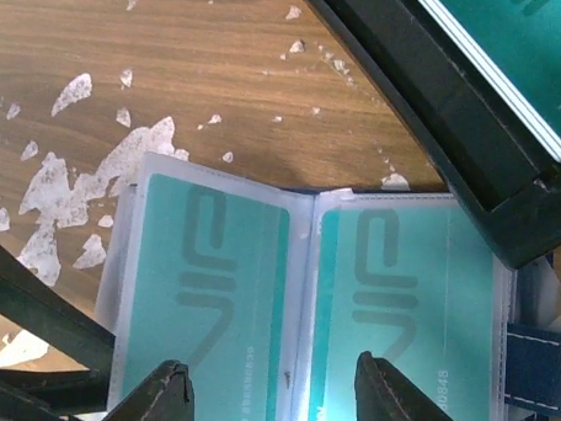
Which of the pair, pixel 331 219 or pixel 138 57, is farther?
pixel 138 57

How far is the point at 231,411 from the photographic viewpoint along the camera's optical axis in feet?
0.46

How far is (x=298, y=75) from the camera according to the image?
187 mm

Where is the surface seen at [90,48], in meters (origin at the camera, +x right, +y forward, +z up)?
(-0.092, 0.232, 0.078)

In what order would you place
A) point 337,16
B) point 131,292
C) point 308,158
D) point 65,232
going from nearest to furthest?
point 131,292
point 337,16
point 308,158
point 65,232

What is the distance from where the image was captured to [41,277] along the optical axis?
21.7 cm

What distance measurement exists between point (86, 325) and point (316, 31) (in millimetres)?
134

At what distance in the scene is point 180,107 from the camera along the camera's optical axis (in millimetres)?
205

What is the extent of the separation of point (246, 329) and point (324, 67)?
0.10 meters

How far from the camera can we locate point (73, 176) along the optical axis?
8.69 inches

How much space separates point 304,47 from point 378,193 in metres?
0.07

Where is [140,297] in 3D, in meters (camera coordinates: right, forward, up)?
(-0.036, 0.123, -0.022)

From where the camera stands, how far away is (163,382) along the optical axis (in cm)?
8.2

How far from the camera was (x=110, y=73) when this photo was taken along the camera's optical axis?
224 millimetres

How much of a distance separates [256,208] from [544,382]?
0.09 meters

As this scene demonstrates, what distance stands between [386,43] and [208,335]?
0.318ft

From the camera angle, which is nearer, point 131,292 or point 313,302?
point 131,292

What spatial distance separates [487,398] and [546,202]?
0.185 feet

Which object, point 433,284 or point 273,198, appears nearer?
point 433,284

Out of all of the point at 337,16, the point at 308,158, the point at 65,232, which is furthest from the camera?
the point at 65,232

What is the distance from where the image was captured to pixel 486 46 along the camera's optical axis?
155 mm

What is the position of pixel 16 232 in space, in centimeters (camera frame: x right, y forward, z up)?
(-12.7, 22.8, -1.0)

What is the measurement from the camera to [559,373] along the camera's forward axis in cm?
12.3
